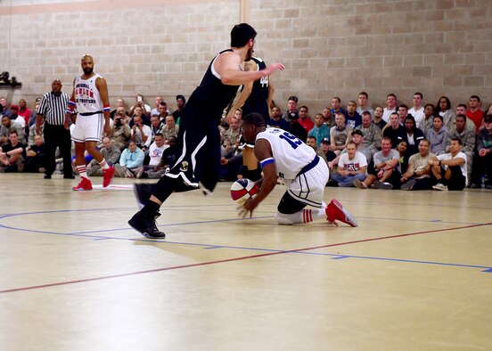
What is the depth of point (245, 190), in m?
8.25
